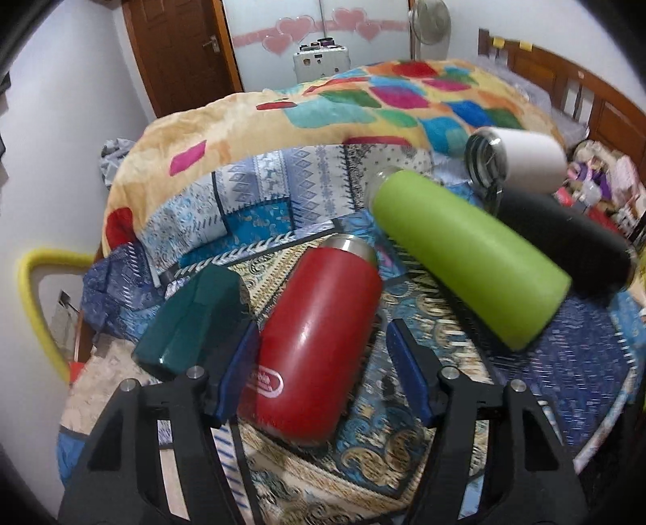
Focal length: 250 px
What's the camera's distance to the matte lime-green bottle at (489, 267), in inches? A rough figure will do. 5 inches
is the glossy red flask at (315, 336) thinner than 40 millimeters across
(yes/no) no
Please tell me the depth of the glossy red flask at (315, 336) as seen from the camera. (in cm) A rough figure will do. 11 centimeters
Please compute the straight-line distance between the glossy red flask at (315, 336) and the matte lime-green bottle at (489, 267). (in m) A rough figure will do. 0.11 meters
